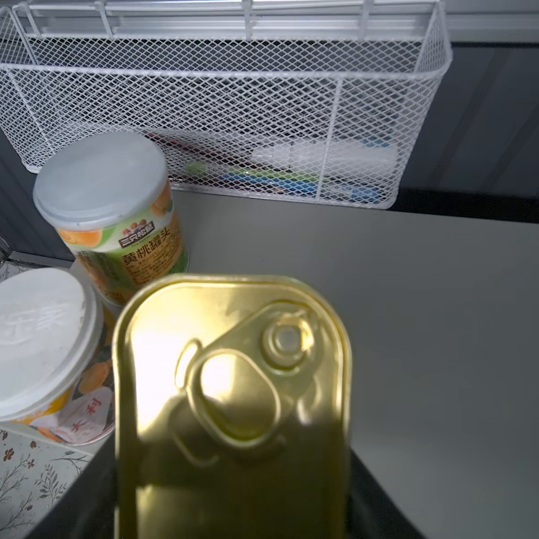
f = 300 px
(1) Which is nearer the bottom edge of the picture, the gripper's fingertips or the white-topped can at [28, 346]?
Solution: the gripper's fingertips
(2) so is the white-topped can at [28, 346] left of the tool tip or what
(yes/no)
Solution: yes
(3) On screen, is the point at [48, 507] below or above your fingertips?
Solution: below
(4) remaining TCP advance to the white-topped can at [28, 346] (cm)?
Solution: approximately 3.7 centimetres
